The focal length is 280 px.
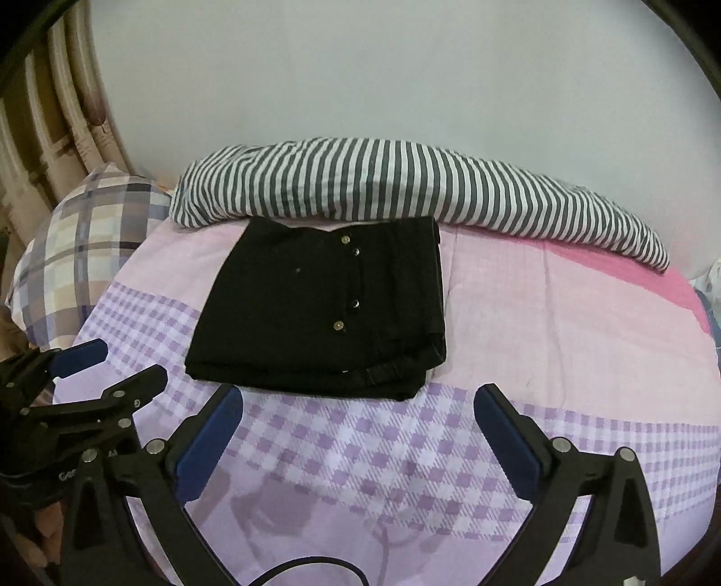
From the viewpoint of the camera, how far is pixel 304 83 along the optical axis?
1.283ft

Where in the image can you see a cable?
(315, 560)

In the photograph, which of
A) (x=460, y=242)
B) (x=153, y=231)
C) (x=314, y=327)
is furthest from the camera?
(x=153, y=231)

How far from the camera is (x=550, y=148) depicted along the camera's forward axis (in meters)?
0.36

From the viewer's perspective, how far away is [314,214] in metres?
0.42

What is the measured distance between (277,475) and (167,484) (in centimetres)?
18.4

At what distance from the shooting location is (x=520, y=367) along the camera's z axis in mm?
248

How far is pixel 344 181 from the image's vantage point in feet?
1.14

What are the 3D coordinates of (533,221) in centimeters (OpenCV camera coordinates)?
(25.5, -12.3, 33.8)

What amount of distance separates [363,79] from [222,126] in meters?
0.35

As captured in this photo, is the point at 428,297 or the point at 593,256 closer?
the point at 428,297

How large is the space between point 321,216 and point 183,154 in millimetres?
516

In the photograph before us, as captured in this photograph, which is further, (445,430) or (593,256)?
(593,256)

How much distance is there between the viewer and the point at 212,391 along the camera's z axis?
0.25 meters

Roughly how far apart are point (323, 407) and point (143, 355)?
25.1 cm

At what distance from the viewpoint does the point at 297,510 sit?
178 millimetres

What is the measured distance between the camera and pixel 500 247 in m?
0.36

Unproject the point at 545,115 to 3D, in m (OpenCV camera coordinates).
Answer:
(0.324, -0.332, 0.316)

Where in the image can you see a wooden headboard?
(53, 131)
